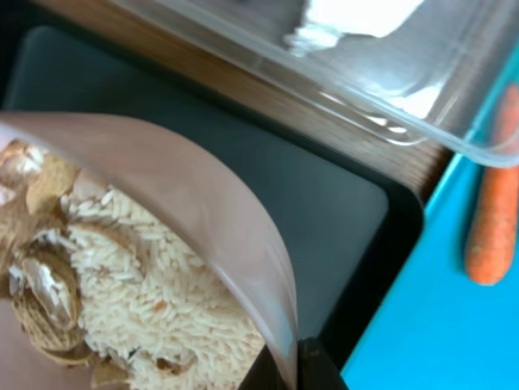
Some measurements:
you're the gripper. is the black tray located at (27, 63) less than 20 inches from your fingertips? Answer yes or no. yes
